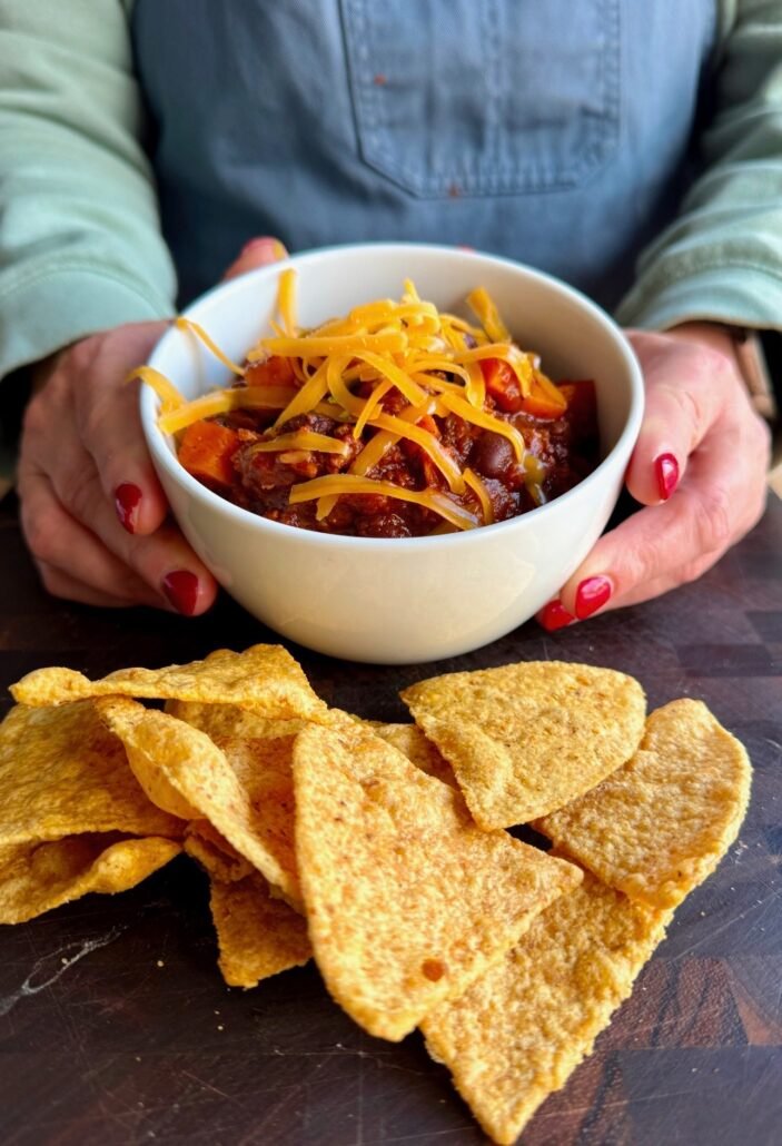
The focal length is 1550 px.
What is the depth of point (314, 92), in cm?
54.5
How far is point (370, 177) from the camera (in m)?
0.565
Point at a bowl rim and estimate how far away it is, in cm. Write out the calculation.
Pixel: (389, 544)
Edge pixels: (142, 427), (640, 383)
Apparent span = √((640 − 142)² + (427 − 383)²) = 500 px
True span ≈ 13.6 cm
Distance from the camera = focal length × true span ÷ apparent span = 1550 × 13.6 ÷ 500 = 42.2 cm
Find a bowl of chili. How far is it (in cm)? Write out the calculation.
Pixel: (391, 444)
Edge pixels: (150, 447), (634, 436)
Apparent span = √((634 − 150)² + (447 − 436)²) = 484 px
True span ≈ 13.2 cm
Distance from the camera = focal length × true span ÷ apparent span = 1550 × 13.2 ÷ 484 = 42.3 cm
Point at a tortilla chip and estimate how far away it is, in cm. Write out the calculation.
Pixel: (403, 879)
Edge pixels: (312, 725), (465, 987)
Apparent span = √((465 − 312)² + (987 − 725)²) = 303 px
True span ≈ 7.2 cm
Distance from the camera = focal length × true span ÷ apparent span = 1550 × 7.2 ÷ 303 = 36.8 cm
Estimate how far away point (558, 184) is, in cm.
57.5
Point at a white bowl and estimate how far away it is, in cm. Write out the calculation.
Pixel: (402, 571)
Edge pixels: (209, 567), (629, 347)
Apparent span = √((629 − 209)² + (567 − 347)²) = 474 px
True span ≈ 12.9 cm
Distance from the camera = focal length × true span ÷ apparent span = 1550 × 12.9 ÷ 474 = 42.2 cm
